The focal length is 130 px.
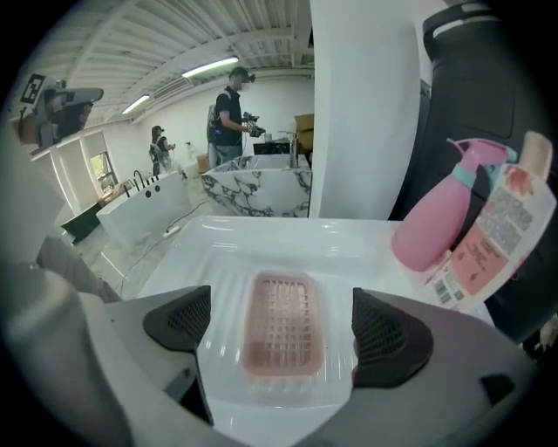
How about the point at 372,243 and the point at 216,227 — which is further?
the point at 216,227

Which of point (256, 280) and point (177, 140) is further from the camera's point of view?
point (177, 140)

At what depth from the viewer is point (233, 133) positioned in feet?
4.004

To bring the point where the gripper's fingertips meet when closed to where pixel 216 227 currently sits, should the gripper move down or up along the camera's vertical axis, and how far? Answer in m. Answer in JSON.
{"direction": "up", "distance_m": 0.048}

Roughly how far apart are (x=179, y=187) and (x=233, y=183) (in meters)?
2.248

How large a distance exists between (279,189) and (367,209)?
31.8 centimetres

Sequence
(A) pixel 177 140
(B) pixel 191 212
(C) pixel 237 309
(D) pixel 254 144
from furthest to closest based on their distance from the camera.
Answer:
(A) pixel 177 140 → (B) pixel 191 212 → (D) pixel 254 144 → (C) pixel 237 309

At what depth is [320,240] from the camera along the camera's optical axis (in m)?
0.197

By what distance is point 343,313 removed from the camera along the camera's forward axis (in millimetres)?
137

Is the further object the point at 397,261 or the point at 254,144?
the point at 254,144

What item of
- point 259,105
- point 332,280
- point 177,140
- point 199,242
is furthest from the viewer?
point 177,140

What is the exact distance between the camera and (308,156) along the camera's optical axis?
150.4 cm

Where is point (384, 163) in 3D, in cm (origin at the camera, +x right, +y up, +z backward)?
(26.4, 15.3, -26.3)

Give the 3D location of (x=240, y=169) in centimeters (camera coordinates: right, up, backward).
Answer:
(-24.2, 33.3, -75.2)

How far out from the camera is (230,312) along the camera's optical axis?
14.0 cm

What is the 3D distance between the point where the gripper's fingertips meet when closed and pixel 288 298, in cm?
7.3

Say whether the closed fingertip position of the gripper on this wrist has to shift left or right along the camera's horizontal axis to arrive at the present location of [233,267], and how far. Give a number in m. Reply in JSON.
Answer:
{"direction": "left", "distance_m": 0.061}

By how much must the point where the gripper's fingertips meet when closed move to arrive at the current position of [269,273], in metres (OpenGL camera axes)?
(-0.007, -0.017, -0.075)

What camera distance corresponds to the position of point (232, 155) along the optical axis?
1.395m

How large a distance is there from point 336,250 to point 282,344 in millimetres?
144

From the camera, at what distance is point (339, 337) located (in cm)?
11.7

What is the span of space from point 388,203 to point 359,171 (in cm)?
15.0

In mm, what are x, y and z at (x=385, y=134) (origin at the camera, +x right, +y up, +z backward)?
(246, 211, -222)

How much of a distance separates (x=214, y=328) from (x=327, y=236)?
0.200 meters

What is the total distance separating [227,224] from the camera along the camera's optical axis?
220mm

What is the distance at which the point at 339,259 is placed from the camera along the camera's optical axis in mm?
180

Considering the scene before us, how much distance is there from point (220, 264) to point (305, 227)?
144 millimetres
